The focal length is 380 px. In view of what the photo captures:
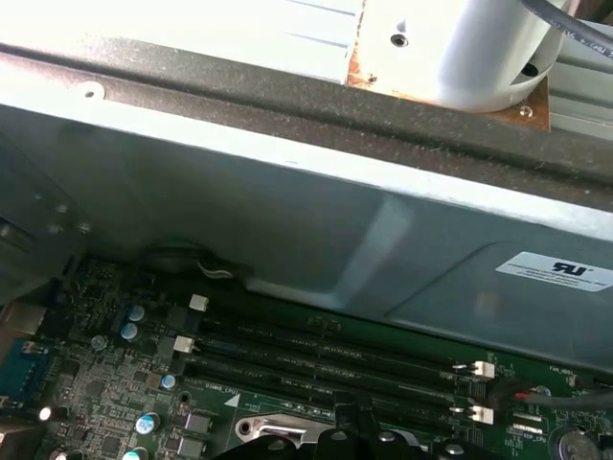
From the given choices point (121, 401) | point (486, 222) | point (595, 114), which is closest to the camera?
point (486, 222)

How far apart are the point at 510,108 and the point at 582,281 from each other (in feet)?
0.707

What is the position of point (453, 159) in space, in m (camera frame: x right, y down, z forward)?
(0.025, -0.013, 0.065)

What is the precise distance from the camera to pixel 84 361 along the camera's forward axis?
0.608 feet

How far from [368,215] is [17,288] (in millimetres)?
135

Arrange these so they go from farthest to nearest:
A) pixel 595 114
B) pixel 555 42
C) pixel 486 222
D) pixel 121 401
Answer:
pixel 595 114 → pixel 555 42 → pixel 121 401 → pixel 486 222

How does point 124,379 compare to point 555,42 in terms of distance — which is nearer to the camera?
point 124,379

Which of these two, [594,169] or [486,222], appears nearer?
[594,169]

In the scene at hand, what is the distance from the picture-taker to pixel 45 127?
0.093 metres

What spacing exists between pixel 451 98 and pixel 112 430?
28.5 cm

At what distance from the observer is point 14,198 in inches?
4.76

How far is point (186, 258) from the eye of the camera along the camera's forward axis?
0.570 feet

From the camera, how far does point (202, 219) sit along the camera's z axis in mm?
133

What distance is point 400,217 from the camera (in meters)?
0.099

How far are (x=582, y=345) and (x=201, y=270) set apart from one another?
17.9cm

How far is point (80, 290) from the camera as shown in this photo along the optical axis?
19.8 centimetres

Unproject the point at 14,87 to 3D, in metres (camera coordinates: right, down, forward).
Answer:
(-0.051, -0.025, 0.065)

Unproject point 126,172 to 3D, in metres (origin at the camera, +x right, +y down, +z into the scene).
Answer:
(-0.052, -0.018, 0.109)

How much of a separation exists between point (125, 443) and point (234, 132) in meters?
0.173

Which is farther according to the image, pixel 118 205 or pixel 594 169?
pixel 118 205

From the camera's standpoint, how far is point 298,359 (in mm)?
191

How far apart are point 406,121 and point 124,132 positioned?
49 millimetres

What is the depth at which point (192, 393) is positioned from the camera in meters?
0.183
